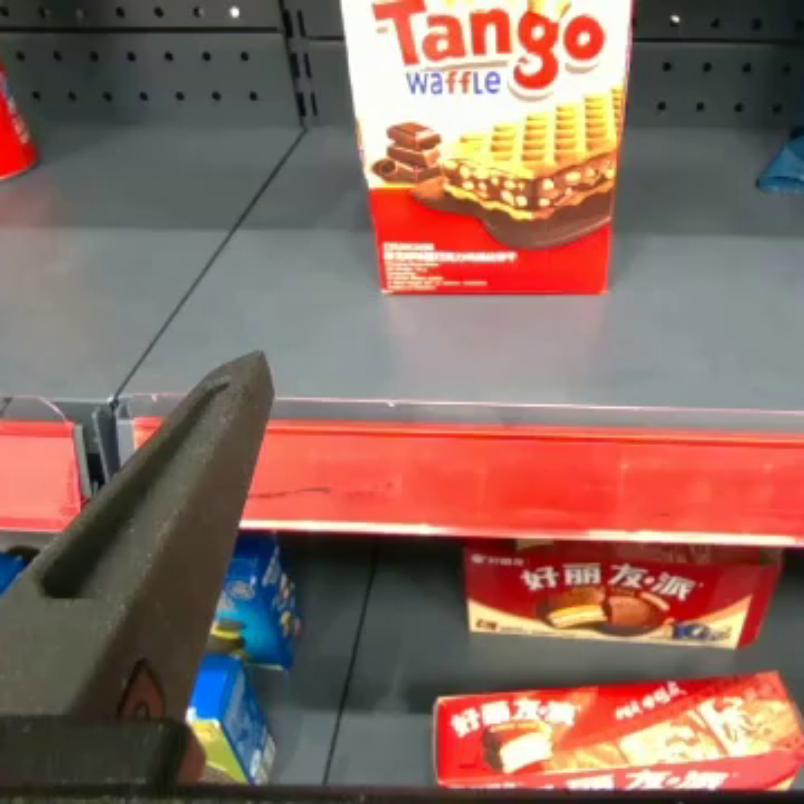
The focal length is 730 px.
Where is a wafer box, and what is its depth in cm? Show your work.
Position in the image: (492, 137)
Endpoints: (360, 147), (619, 147)
Size in the image = 619 − 360 = 259 px
Physical size ≈ 9.6 cm
Distance from the camera = focal length × physical size / size in the image = 730 × 9.6 / 259 = 27.1 cm
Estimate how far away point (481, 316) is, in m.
0.302
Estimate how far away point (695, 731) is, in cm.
47.6
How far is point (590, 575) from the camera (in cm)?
60.4
